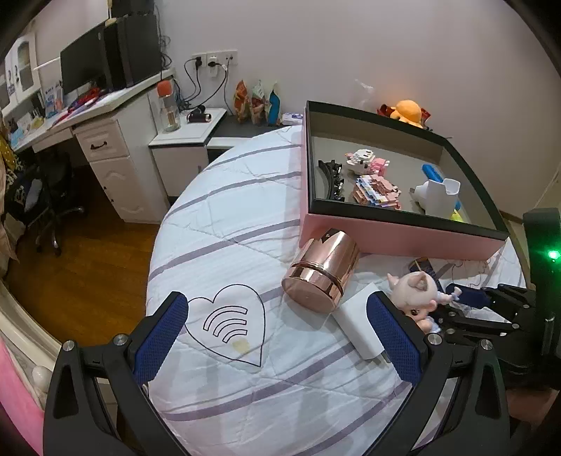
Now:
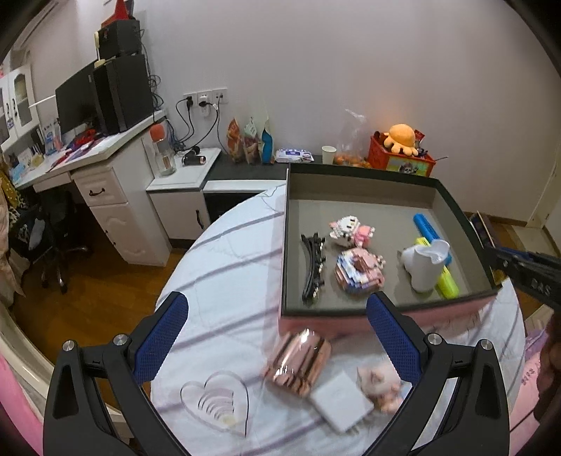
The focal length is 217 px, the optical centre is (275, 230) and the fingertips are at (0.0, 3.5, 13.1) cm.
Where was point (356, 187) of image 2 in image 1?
[370, 132]
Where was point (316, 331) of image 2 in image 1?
[343, 231]
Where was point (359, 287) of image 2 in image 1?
[379, 205]
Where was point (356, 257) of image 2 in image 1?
[374, 181]
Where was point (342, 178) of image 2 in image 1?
[358, 121]
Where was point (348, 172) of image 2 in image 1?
[364, 117]
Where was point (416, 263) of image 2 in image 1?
[430, 194]
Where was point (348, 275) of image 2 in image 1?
[368, 193]
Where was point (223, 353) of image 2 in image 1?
[237, 263]
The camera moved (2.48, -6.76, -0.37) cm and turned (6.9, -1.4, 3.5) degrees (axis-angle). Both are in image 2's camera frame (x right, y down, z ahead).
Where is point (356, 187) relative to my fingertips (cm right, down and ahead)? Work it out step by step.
Match in image 1: (370, 132)
Lens distortion: too large to triangulate
Estimated depth: about 33.7 cm
Right of the camera: about 13.5 cm
Down from the camera: about -7.3 cm
Offset = (right, down, depth) - fingertips = (13.5, -7.3, 33.7) - (0.0, 3.5, 13.1) = (13.5, -10.8, 20.6) cm
Between the fingers? no
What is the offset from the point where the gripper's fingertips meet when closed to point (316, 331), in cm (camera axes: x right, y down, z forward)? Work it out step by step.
Match in image 1: (343, 231)
Lens distortion: too large to triangulate
Estimated depth: about 18.8 cm
Right of the camera: about 3.9 cm
Down from the camera: about 9.6 cm
Offset = (right, down, depth) - fingertips = (3.9, 9.6, 18.8) - (0.0, 3.5, 13.1) = (3.9, 6.1, 5.7) cm
Between the fingers? no
